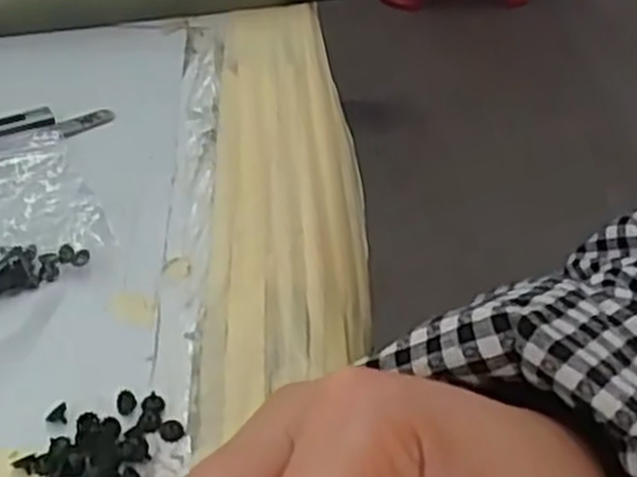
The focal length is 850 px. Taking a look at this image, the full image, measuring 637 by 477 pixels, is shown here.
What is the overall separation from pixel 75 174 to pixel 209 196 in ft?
0.20

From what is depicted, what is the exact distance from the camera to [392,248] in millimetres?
1586

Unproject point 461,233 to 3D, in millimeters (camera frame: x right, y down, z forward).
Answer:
(272, -10, 1664)

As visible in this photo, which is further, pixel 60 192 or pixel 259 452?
pixel 60 192

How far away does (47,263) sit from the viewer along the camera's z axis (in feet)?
1.10

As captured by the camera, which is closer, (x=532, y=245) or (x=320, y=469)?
(x=320, y=469)

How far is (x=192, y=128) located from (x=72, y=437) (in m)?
0.19

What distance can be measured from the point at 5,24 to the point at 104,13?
0.187 feet

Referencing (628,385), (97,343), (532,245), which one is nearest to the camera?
(628,385)

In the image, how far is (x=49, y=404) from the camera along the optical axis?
0.945 ft

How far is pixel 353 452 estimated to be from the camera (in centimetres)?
16.6

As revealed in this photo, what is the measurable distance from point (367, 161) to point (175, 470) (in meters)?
1.52

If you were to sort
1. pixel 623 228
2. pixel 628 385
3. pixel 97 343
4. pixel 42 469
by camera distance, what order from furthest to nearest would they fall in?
pixel 623 228
pixel 97 343
pixel 42 469
pixel 628 385

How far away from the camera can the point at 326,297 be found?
1.115ft

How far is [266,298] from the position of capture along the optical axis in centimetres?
33.1

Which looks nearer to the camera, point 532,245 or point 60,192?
point 60,192

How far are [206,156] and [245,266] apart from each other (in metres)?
0.08

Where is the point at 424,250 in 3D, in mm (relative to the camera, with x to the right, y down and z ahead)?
(197, 21, 1622)

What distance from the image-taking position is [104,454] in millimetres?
274

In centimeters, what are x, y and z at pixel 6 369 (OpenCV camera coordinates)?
(-11.3, 4.8, 30.0)

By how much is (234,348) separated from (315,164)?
0.409ft

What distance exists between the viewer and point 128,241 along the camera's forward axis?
1.125ft

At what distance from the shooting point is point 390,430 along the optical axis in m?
0.17
